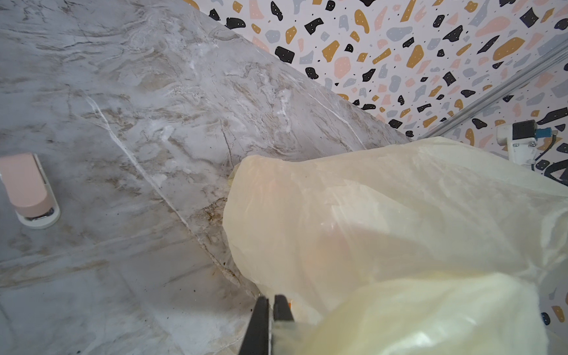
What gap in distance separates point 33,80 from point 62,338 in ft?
0.87

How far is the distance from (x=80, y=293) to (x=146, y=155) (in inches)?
6.10

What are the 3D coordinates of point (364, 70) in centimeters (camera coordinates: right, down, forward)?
(23.8, -29.7, 68.0)

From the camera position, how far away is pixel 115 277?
205 mm

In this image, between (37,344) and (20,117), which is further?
(20,117)

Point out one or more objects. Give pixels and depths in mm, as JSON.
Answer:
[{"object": "small pink stapler", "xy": [25, 189], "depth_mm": 172}]

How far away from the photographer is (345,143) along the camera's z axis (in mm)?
583

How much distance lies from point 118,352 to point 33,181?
15.9 cm

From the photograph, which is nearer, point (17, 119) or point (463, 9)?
point (17, 119)

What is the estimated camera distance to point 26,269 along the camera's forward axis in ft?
0.57

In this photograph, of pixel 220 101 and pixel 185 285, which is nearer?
pixel 185 285

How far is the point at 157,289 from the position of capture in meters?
0.22

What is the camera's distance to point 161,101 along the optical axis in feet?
1.06

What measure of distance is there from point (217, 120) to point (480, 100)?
89.1 cm

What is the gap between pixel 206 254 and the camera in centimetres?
26.3

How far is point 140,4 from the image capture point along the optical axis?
39.4 cm

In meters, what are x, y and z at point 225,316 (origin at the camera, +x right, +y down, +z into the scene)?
(-0.067, 0.148, 0.245)

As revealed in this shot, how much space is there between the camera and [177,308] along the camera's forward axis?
0.22 m
